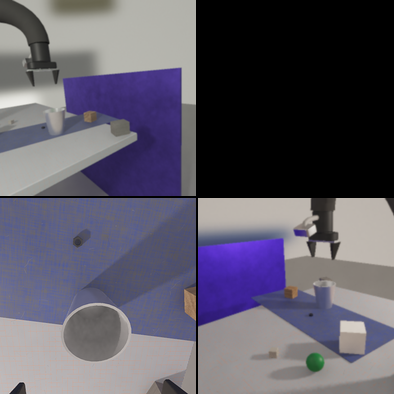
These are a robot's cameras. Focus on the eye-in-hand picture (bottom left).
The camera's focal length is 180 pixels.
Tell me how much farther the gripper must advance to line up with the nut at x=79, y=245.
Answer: 0.175 metres
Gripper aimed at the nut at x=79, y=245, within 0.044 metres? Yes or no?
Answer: no
